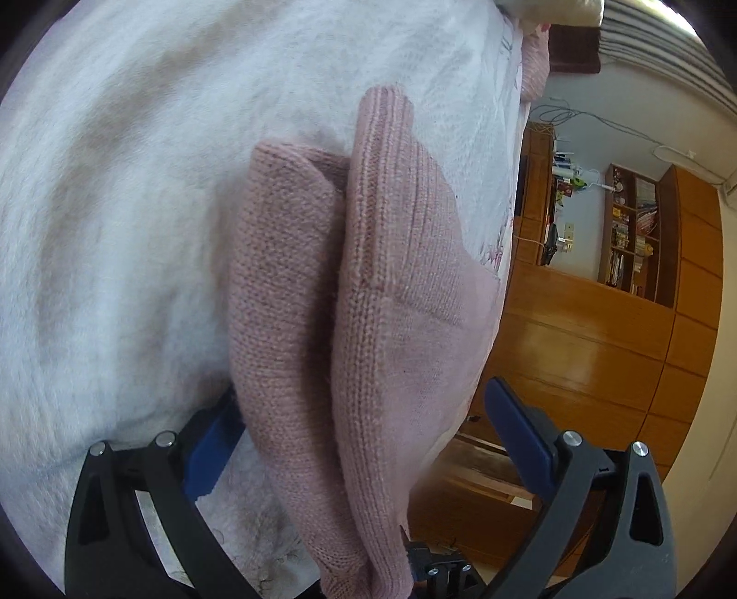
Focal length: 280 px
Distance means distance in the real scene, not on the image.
The segment joining the spot at pixel (574, 439) and the spot at pixel (214, 232) has a length of 12.7 cm.
The distance between the camera and the spot at pixel (604, 256) comes out to 186.3 cm.
The camera depth at the spot at pixel (151, 401) is 6.5 cm.
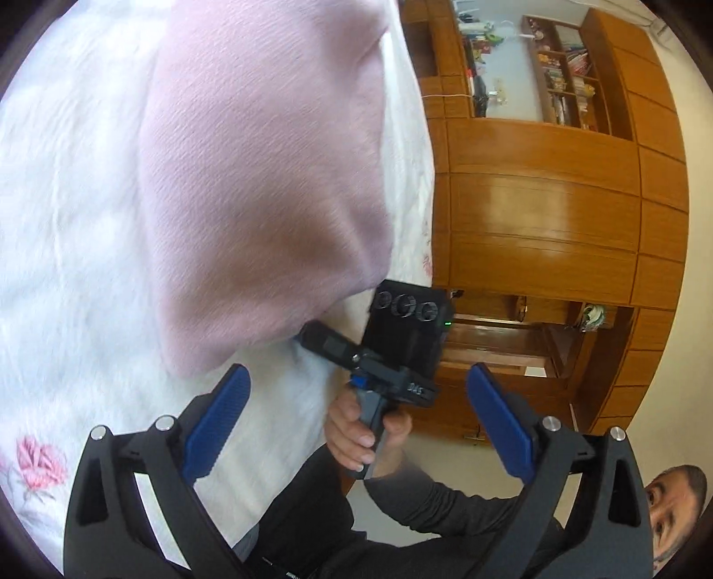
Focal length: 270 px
The segment joining the spot at pixel (288, 366) and the spot at pixel (305, 373) has a length of 3.1 cm.
The distance between the camera and the spot at pixel (416, 186) comes out to 58.0 cm.
The camera depth at the spot at pixel (463, 280) is 179.7 cm.
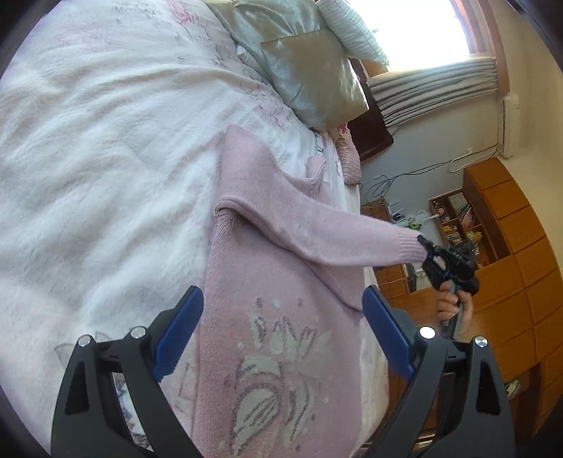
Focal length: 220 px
The segment joining the spot at pixel (177, 89) and the spot at pixel (256, 370) has a length of 34.0 cm.
The distance between the camera and the spot at pixel (275, 265) comes out to 27.6 cm.
The camera depth at the spot at pixel (177, 89) is 20.8 cm.
